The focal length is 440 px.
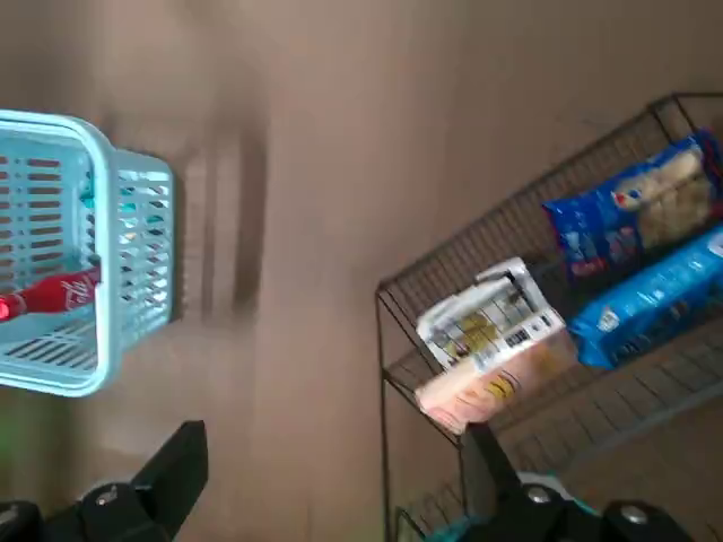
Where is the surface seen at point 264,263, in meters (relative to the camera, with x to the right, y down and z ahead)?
(-0.143, -0.014, 0.638)

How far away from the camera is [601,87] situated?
0.523 m

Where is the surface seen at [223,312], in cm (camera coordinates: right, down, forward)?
(-21.3, 6.0, 66.4)

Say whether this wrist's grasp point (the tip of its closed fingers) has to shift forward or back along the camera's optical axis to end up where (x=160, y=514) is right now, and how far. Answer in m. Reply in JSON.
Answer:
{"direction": "back", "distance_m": 0.048}

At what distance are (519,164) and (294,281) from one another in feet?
1.128

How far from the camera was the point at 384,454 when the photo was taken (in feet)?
2.178

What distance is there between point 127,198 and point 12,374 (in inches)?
10.03

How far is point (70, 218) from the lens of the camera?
0.661m

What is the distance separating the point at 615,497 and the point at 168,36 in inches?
35.46

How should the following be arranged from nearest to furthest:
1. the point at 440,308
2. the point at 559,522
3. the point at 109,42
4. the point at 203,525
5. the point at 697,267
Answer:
the point at 559,522 < the point at 697,267 < the point at 440,308 < the point at 109,42 < the point at 203,525

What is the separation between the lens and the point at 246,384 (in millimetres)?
681

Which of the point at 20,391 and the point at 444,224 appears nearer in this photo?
the point at 444,224

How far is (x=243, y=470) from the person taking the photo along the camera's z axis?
713 mm

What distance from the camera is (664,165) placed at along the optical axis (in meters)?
0.490

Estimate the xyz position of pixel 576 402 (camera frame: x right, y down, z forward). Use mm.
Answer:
(295, 179, 599)

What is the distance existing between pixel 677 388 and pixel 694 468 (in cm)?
11.8

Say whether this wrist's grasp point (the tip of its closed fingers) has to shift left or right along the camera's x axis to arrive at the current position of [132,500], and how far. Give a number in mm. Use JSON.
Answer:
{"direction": "left", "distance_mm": 42}

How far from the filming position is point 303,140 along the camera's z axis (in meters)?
0.595

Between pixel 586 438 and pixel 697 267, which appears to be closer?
pixel 697 267

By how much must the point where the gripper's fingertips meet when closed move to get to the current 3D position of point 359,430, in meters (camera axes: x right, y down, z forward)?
(0.004, 0.186, 0.509)

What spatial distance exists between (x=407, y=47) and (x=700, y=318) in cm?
44.2

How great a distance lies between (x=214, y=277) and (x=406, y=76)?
1.287ft

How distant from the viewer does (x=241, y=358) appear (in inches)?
26.52

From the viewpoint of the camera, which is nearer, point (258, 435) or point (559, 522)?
point (559, 522)

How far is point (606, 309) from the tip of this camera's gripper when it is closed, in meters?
0.321

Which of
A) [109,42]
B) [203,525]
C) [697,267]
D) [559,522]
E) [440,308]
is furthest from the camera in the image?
[203,525]

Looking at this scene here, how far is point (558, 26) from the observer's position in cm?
51.9
